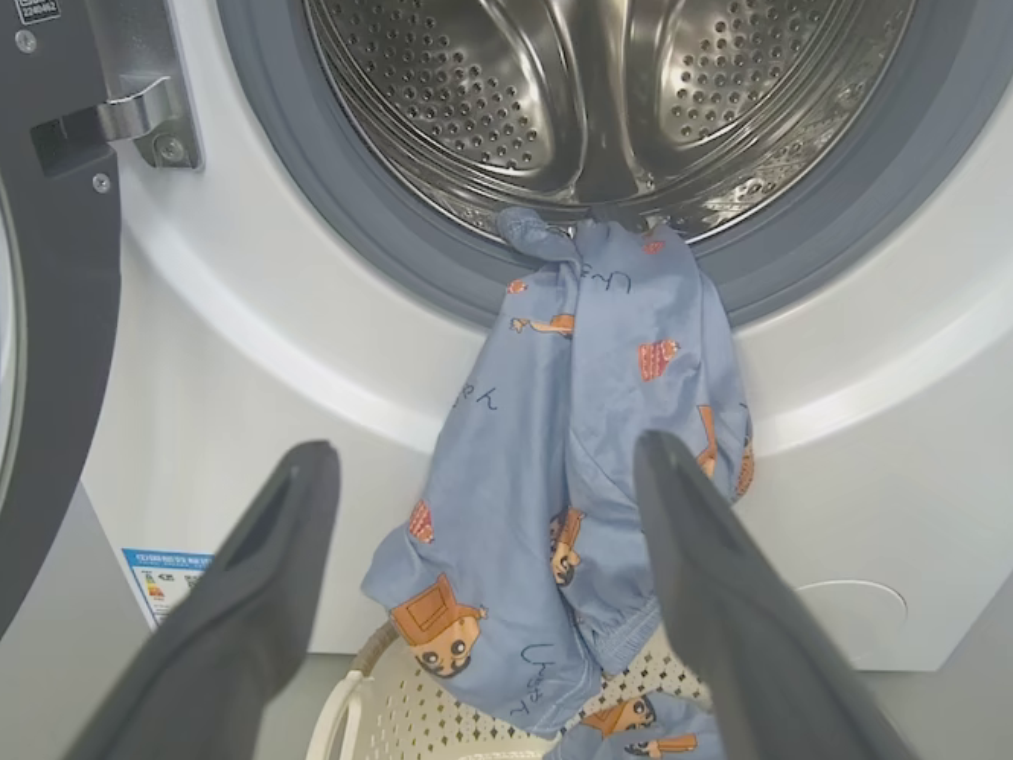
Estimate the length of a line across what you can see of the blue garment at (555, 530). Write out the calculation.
Actual span ≈ 26.7 cm
Endpoints: (487, 712), (668, 235)
Span in the image = √((668 − 487)² + (712 − 235)²) = 510 px
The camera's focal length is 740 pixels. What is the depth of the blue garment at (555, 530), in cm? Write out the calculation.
Distance = focal length × actual span ÷ span in the image = 740 × 26.7 ÷ 510 = 38.7 cm
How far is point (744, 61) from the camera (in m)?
0.621
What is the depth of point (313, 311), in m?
0.377
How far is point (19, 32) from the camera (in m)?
0.234
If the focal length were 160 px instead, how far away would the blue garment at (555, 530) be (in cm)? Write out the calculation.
Distance = focal length × actual span ÷ span in the image = 160 × 26.7 ÷ 510 = 8.4 cm
